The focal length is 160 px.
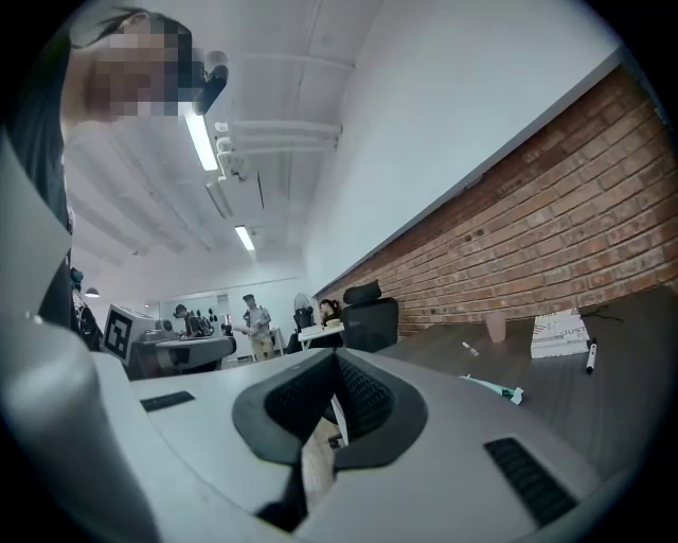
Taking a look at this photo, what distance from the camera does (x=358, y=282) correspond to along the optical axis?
2034mm

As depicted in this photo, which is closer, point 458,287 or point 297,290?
point 458,287

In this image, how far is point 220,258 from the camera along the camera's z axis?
175.89 inches

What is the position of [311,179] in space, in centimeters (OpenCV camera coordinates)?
(-44.7, -160.7, 260.4)

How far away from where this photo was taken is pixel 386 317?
111.3 centimetres

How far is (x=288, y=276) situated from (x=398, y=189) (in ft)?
14.801

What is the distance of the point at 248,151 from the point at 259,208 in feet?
4.052

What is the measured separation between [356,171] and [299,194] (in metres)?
1.880

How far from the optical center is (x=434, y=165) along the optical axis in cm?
65.4

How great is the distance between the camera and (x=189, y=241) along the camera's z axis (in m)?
3.734

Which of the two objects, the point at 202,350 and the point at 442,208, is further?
the point at 442,208

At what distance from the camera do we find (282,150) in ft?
4.975

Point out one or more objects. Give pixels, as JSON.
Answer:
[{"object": "pouch", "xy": [494, 387]}]

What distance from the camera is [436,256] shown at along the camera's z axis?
0.909 m

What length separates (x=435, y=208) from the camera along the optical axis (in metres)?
0.798

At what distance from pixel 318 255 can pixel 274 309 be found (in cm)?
255.9

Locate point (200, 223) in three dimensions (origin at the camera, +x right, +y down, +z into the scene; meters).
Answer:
(-3.382, -1.164, 3.177)

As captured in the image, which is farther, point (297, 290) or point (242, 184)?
point (297, 290)
